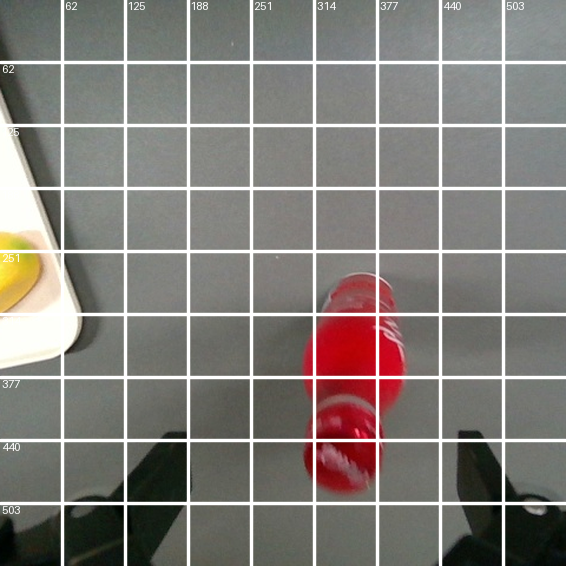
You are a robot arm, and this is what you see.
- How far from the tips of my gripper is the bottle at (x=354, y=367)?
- 42 millimetres
